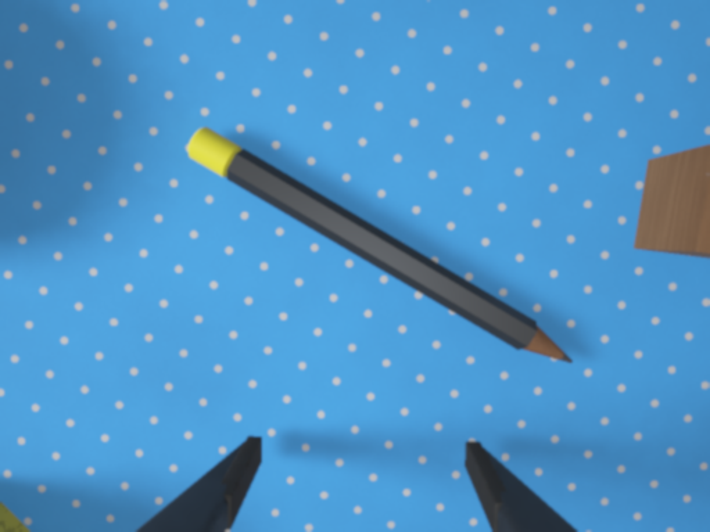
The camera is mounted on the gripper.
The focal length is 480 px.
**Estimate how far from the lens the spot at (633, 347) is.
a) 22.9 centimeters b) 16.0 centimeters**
b

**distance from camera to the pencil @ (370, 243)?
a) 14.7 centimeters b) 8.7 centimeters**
a

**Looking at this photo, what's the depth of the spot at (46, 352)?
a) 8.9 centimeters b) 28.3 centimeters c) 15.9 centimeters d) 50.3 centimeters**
c

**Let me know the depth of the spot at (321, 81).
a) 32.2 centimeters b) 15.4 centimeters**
b

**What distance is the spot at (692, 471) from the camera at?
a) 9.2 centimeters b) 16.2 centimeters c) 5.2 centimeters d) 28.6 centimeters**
b

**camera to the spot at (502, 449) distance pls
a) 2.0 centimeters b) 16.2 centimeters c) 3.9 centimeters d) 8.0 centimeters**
b

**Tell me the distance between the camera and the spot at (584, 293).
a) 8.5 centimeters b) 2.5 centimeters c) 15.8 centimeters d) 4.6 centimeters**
c

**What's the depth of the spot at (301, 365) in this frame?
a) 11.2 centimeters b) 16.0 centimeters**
b

